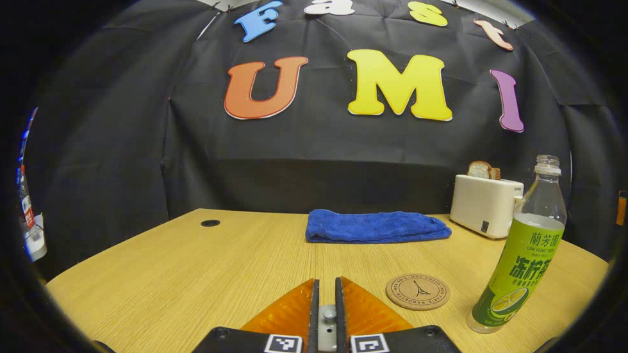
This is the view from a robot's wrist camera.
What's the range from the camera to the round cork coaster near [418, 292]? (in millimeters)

approximately 197 mm

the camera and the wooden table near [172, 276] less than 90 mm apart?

no

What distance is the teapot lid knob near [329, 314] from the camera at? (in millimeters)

approximately 86 mm

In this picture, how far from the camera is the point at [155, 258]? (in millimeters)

approximately 255 mm

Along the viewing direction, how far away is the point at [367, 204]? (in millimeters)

approximately 577 mm

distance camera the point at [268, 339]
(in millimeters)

approximately 56 mm

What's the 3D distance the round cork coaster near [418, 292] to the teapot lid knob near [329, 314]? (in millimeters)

approximately 187 mm

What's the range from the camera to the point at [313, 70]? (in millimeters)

approximately 622 mm

